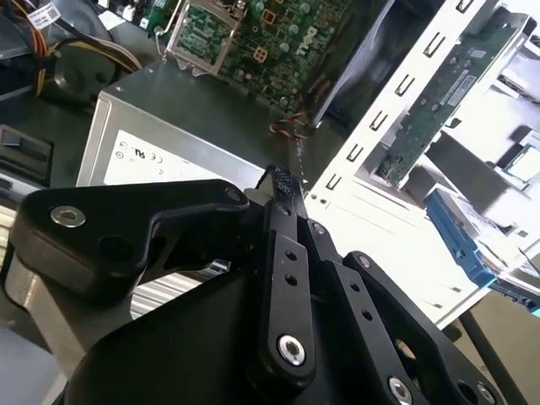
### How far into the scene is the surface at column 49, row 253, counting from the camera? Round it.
6 centimetres

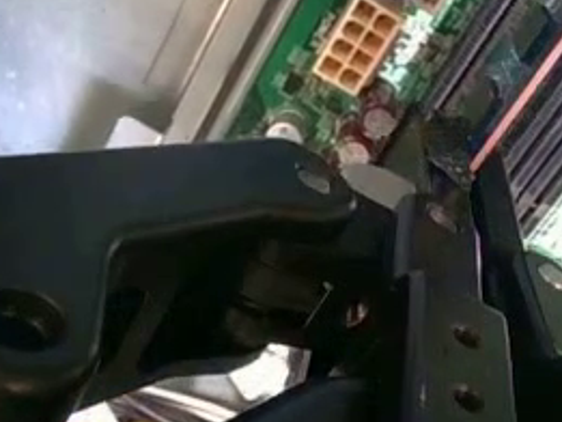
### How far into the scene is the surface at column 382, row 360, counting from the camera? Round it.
9 centimetres

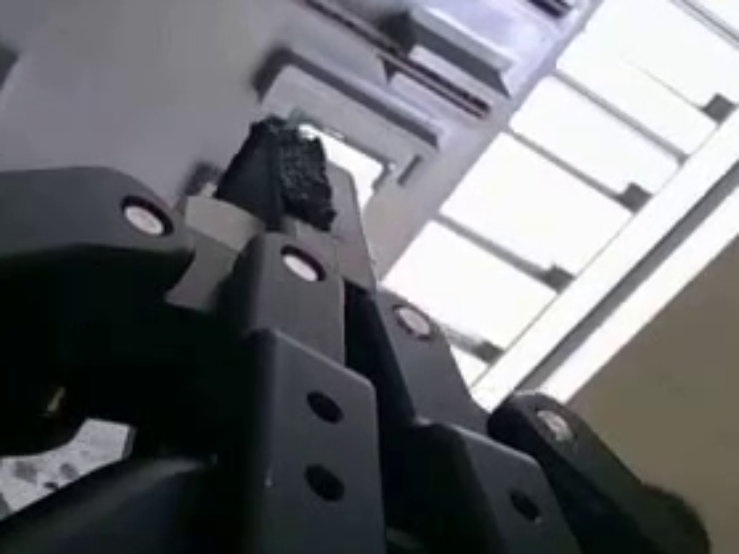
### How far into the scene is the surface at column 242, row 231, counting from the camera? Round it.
13 centimetres

